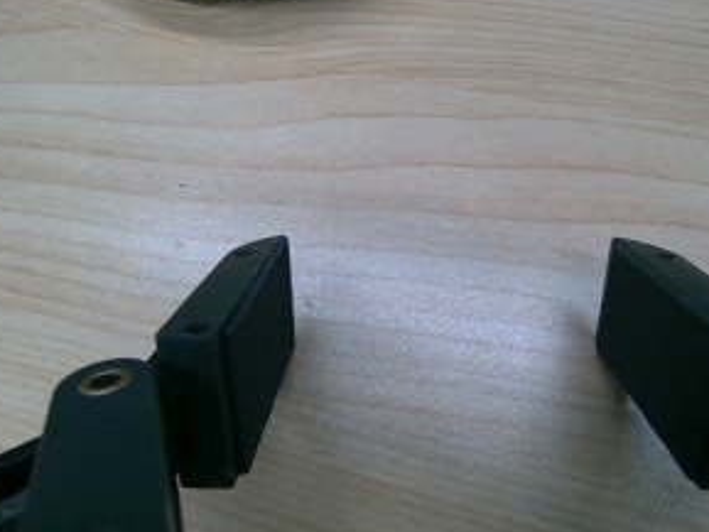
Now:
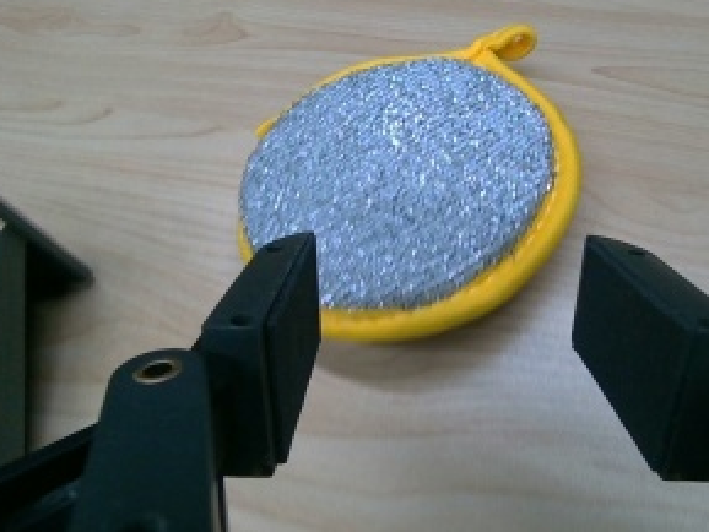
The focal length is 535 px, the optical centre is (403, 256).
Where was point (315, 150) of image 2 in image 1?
out of view
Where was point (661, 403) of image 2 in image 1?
on the gripper
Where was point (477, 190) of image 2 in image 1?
out of view
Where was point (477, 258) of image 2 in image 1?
out of view
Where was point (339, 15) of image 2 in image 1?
out of view
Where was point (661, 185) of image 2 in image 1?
out of view
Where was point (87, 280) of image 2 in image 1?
out of view
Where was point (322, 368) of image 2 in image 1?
[178, 31]
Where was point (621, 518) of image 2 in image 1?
[505, 127]
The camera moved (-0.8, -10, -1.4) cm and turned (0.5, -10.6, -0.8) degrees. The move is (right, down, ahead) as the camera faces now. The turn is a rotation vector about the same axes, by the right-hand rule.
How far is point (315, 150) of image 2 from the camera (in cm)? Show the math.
Match in image 1: out of view, so can't triangulate
Depth by eye ≈ 18.2 cm
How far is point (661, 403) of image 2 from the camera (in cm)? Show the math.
Match in image 1: it moves with the camera, so can't triangulate
Depth by eye ≈ 7.8 cm
